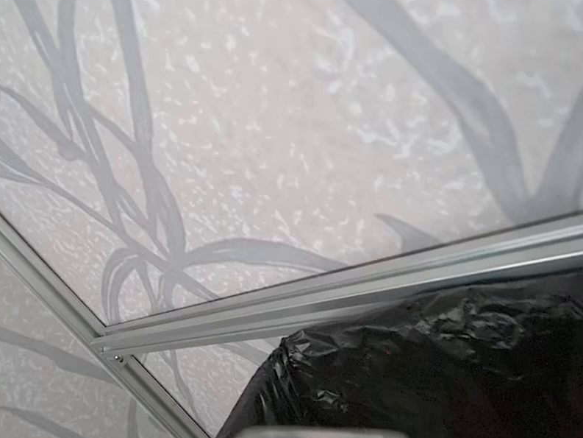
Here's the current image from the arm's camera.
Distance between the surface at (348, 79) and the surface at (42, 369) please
57.6 centimetres
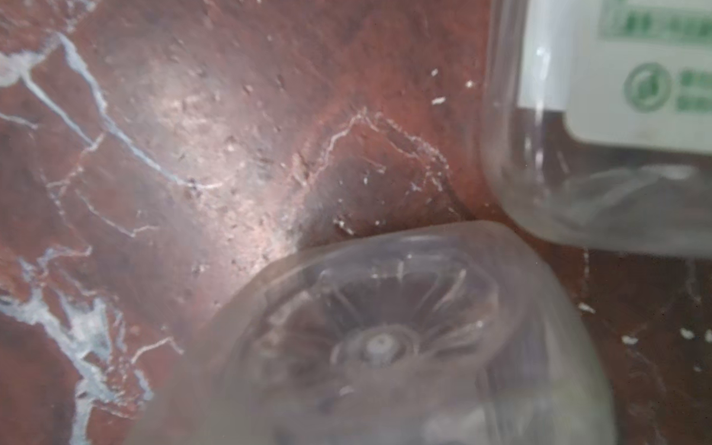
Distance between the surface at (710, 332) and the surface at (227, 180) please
12.3 centimetres
